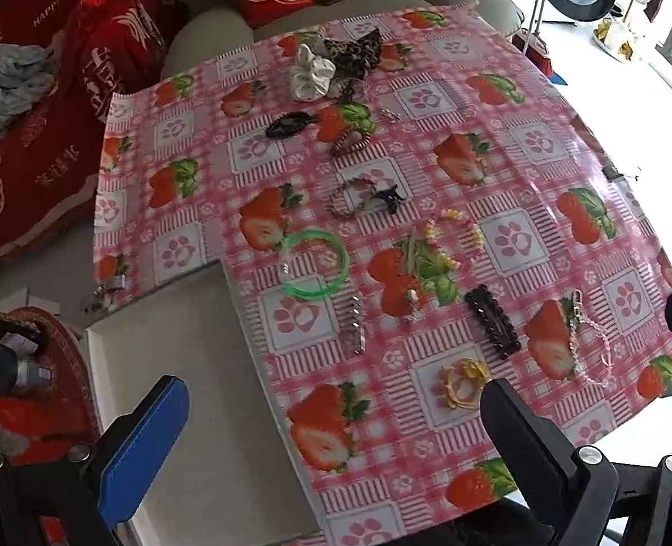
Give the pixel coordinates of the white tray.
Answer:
(194,402)

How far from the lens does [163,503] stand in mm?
288

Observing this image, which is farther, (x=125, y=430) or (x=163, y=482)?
(x=163, y=482)

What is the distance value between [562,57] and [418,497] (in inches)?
78.67

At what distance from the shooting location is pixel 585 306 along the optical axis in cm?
31.9

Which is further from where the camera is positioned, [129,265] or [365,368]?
[129,265]

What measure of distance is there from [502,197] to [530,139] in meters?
0.124

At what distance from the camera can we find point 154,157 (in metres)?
0.478

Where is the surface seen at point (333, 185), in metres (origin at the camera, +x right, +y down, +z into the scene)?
(-0.003, -0.105, 0.411)

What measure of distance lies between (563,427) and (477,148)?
349mm

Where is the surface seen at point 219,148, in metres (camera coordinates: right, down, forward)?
(-0.168, -0.179, 0.460)

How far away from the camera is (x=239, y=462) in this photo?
11.82 inches

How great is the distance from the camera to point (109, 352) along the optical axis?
36.1cm

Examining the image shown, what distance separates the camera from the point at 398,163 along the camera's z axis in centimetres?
41.3

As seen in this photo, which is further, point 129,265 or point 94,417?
point 94,417

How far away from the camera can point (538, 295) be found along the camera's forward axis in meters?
0.330

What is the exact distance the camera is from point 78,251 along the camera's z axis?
1.096 m

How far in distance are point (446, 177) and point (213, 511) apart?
46.0 cm
